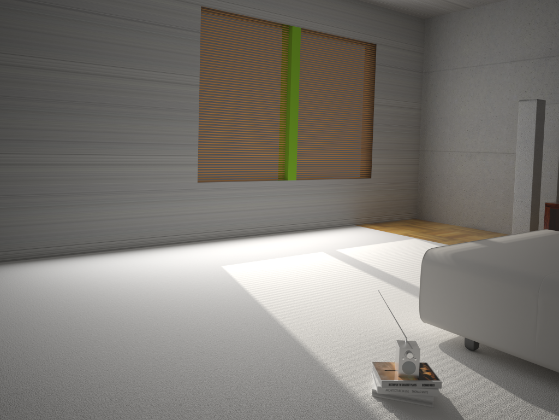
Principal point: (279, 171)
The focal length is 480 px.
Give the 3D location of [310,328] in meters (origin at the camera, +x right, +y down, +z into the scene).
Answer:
(0.19, 0.95, 2.93)

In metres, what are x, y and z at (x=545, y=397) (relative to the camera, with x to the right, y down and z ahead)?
(1.21, 1.02, 2.19)

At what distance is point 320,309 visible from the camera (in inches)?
129

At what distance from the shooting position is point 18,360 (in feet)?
7.86

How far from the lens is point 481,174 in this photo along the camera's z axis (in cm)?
681

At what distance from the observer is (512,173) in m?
6.45

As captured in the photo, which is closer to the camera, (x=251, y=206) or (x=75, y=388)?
(x=75, y=388)

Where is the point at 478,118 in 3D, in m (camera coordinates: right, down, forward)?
(2.82, -0.74, 6.84)

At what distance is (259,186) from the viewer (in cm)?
587

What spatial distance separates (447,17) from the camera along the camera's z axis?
285 inches

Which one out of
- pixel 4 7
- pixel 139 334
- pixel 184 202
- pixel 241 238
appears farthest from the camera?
pixel 241 238

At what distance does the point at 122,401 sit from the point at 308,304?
1582 millimetres

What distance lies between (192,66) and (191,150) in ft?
2.98

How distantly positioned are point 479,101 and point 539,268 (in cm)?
486

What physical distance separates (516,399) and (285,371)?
3.45ft

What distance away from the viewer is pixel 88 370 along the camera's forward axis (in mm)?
2316

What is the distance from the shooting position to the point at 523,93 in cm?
633

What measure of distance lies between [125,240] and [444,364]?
11.3ft

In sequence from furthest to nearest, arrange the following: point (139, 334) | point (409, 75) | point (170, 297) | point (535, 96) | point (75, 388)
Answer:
point (409, 75) > point (535, 96) > point (170, 297) > point (139, 334) > point (75, 388)

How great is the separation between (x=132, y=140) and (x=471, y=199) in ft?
15.6

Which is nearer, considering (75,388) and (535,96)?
(75,388)

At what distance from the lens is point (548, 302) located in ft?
7.39

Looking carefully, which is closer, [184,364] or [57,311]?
[184,364]
